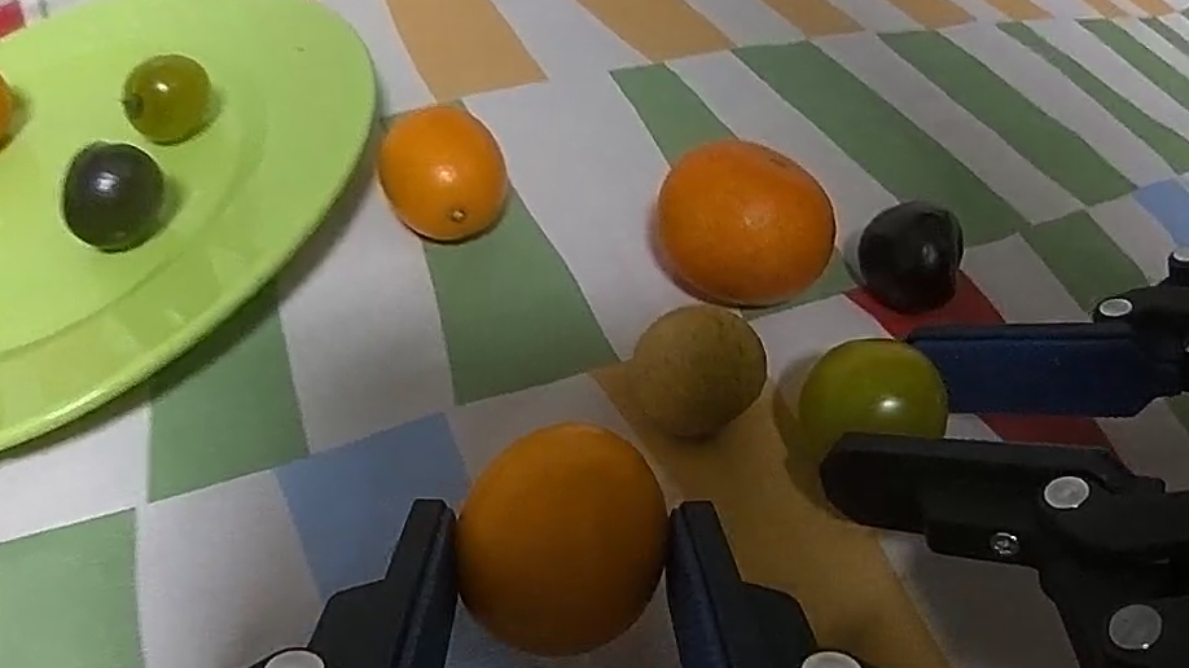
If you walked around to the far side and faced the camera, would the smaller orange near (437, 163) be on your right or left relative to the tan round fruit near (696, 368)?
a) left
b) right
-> b
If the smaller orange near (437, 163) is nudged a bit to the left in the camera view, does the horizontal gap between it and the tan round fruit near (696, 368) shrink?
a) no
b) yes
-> a
